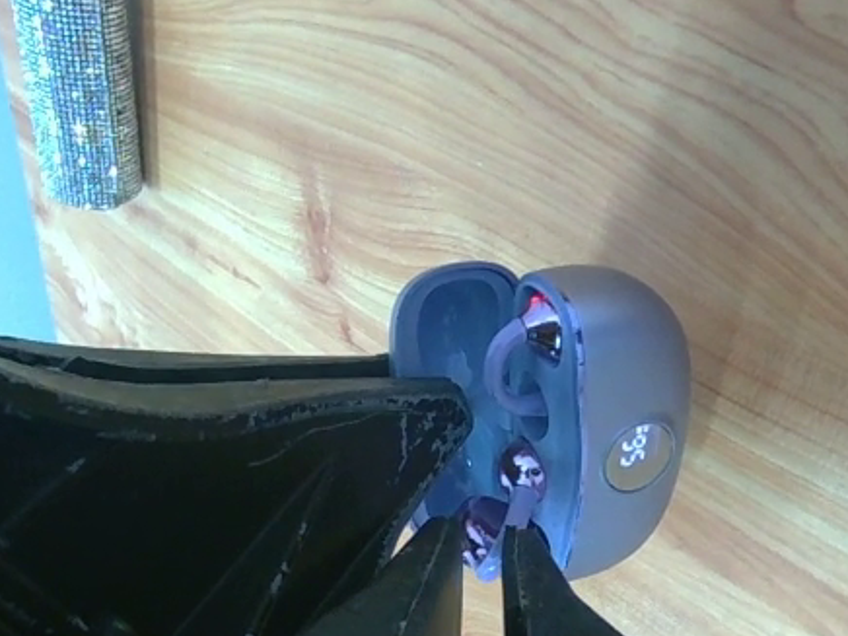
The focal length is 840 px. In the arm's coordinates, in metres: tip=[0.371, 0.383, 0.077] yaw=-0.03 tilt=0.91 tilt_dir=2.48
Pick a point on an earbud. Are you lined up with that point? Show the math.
Earbud: pixel (485, 528)
Where the gripper would land if it went straight down: (479, 539)
Offset right in the image ≈ -0.007 m
Offset up in the image ≈ -0.003 m
Image right, in the arm's axes = (cos(yaw), sin(yaw)) = (cos(-0.03), sin(-0.03)) = (1.000, -0.030)
Image up, in the arm's axes = (-sin(yaw), cos(yaw)) = (0.030, 1.000)
Move = offset right × image right + offset up × image up = -0.007 × (1.000, -0.030) + (-0.003) × (0.030, 1.000) = (-0.007, -0.003) m
Target = tip + move = (0.371, 0.383) + (-0.007, -0.003) = (0.364, 0.380) m
Distance to move = √((-0.007)² + (-0.003)²) = 0.008 m
Lined up (within 0.02 m)? 0.008 < 0.02, so yes
